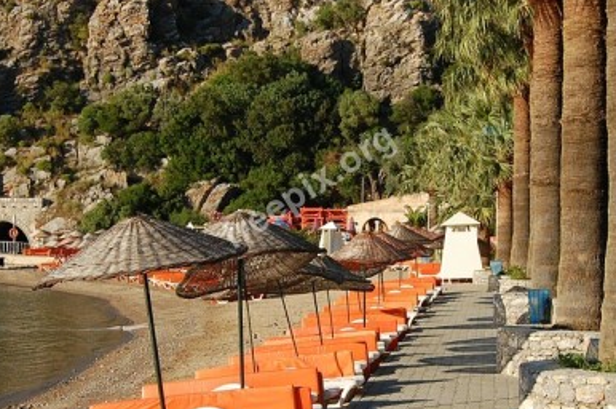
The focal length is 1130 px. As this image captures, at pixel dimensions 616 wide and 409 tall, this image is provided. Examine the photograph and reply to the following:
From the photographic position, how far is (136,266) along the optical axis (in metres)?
9.23

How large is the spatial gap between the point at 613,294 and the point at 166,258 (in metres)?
4.18

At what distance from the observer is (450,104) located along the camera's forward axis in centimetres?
4708

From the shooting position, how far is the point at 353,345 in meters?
15.2

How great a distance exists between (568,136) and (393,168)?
211 ft

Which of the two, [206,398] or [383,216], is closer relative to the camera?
[206,398]

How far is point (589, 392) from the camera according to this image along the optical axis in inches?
401

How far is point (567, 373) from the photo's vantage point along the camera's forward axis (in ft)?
34.1

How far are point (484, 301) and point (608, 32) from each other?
2070cm

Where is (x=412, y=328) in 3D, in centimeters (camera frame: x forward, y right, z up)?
(2386, 222, -263)

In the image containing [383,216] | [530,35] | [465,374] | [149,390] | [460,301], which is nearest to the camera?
[149,390]

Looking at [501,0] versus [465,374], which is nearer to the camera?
[465,374]

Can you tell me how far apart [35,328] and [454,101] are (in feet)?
59.3

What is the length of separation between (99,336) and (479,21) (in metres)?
18.6

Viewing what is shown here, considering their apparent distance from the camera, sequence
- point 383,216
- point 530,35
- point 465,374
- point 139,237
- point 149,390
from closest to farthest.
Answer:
point 139,237, point 149,390, point 465,374, point 530,35, point 383,216

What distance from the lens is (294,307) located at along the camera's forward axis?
39816mm

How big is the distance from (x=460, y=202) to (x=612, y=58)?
3456 cm

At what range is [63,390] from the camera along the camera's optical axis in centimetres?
2275

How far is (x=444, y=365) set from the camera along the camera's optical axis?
56.4ft

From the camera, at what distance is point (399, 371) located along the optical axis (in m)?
16.7

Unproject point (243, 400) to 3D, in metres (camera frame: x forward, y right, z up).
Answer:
(10.57, -0.61, -1.84)

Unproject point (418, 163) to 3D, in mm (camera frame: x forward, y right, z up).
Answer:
(65556, 6452, 2358)

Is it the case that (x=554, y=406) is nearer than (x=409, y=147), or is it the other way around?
(x=554, y=406)
